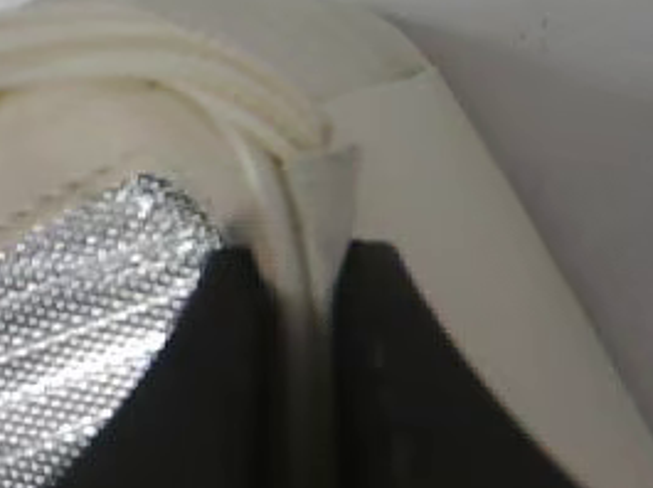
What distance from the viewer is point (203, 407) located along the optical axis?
0.089 meters

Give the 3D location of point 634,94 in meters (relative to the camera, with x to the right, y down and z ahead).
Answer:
(0.060, -0.029, 0.235)

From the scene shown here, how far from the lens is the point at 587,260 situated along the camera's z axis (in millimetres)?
244

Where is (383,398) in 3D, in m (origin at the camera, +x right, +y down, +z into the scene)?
(0.004, 0.011, 0.090)

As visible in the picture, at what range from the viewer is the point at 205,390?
9.1 centimetres

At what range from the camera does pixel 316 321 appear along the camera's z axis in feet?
0.373

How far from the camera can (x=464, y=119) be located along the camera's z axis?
9.48 inches

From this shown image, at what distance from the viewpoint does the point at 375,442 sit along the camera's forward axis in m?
0.086

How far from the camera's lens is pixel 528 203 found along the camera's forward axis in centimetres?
24.6

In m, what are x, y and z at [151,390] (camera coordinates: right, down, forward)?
(-0.013, 0.011, 0.092)

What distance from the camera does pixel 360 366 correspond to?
0.095 meters

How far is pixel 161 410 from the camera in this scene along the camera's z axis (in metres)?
0.089

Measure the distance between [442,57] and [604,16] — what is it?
0.110 ft
